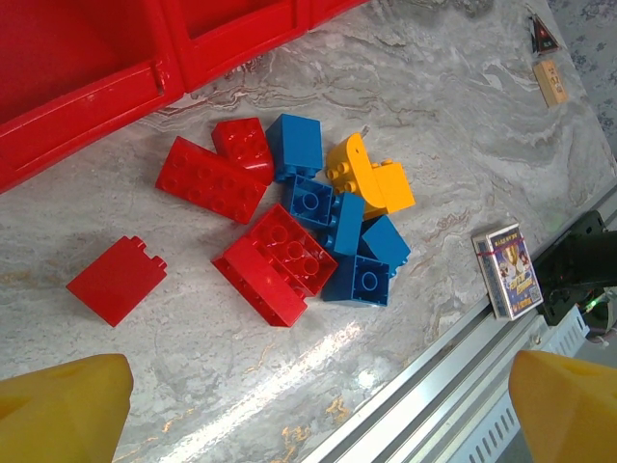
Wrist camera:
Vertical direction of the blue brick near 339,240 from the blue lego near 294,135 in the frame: down
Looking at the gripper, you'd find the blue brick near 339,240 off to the right in this shot.
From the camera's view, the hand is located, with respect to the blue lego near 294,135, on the right.
